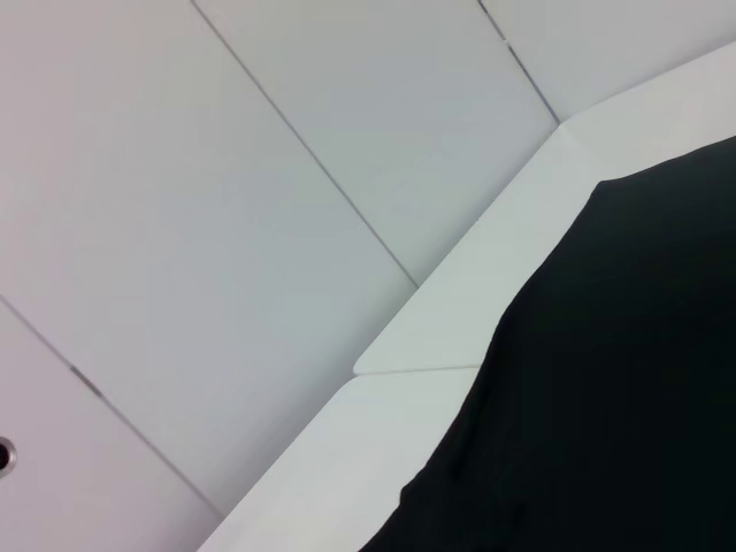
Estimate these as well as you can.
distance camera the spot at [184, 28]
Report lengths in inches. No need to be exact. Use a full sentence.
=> From the viewpoint of this photo, the spot at [184, 28] is 33 in away.
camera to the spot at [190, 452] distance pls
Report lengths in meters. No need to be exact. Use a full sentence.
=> The z-distance from the camera to the spot at [190, 452] is 0.81 m.
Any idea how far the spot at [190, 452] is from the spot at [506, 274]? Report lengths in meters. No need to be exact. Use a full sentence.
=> The spot at [190, 452] and the spot at [506, 274] are 0.42 m apart.
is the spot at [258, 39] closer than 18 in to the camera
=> Nope.
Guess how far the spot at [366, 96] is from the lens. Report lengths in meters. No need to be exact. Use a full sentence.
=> Measured from the camera, the spot at [366, 96] is 0.95 m away.
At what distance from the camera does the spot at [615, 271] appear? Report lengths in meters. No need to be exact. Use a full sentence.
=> From the viewpoint of this photo, the spot at [615, 271] is 0.60 m away.
